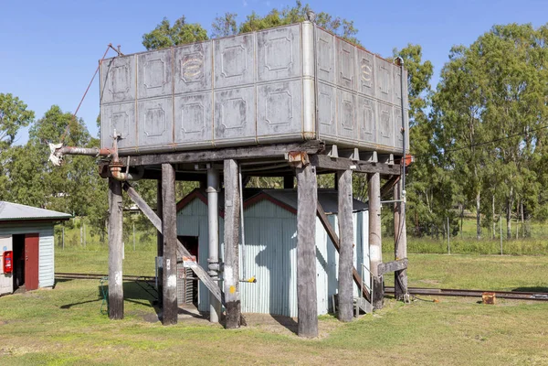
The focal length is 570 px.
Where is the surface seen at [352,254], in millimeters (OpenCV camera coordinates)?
(2297, 2109, 16828)

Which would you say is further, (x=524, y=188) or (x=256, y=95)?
(x=524, y=188)

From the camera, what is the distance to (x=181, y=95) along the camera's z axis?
1672cm

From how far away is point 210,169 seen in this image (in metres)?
17.1

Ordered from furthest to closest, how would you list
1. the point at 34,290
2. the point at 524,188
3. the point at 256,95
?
the point at 524,188 → the point at 34,290 → the point at 256,95

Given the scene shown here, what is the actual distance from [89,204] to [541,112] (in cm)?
3896

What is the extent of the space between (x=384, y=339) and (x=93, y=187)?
139 ft

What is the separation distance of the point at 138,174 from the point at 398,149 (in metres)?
8.86

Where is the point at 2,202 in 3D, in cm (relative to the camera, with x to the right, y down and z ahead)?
(-1255, 91, 2642)

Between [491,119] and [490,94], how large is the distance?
2085 mm

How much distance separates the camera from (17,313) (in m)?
19.5

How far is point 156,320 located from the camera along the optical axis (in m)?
17.9

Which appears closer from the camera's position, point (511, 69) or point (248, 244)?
point (248, 244)

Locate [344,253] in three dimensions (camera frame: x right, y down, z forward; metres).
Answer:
(2.07, 2.07, 16.73)

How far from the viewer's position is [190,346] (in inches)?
548

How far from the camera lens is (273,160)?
16625 millimetres

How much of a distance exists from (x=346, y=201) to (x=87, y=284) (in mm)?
15796

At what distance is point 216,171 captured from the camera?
1717 centimetres

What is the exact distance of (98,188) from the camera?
168 ft

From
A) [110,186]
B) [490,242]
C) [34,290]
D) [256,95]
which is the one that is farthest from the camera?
[490,242]

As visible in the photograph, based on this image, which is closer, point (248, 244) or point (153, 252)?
point (248, 244)

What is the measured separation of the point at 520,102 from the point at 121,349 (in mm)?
39358

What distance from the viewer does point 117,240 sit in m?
18.3
